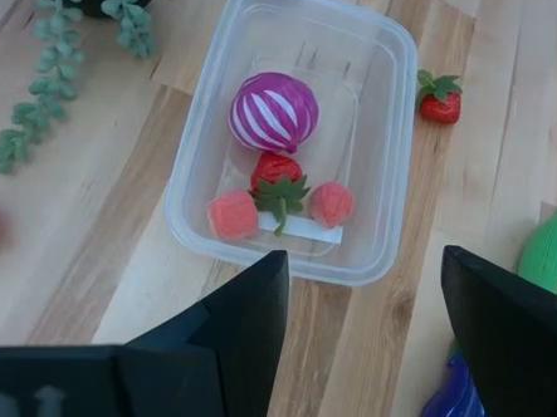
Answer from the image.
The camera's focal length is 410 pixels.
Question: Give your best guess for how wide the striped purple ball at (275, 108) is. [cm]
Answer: Around 4.8 centimeters across.

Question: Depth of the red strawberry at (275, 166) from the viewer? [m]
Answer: That's 0.238 meters.

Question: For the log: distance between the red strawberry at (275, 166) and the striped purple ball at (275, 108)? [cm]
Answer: ~3.4 centimeters

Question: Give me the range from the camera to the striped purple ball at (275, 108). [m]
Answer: The striped purple ball at (275, 108) sits about 0.225 meters away.

